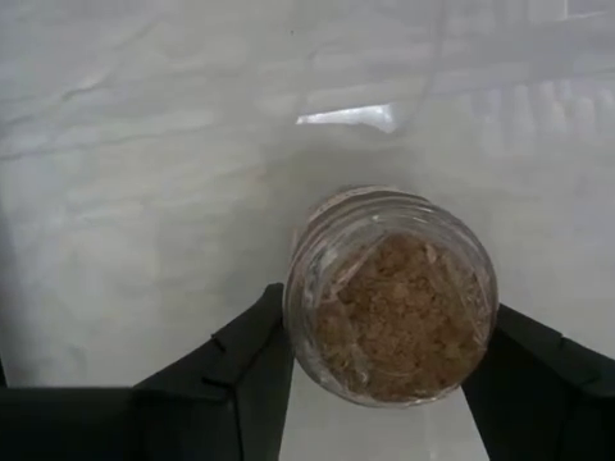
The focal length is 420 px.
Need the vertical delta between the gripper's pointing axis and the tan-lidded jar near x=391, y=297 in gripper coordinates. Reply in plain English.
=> In the gripper frame, the vertical correction needed to align with the tan-lidded jar near x=391, y=297 is 1.9 centimeters up.
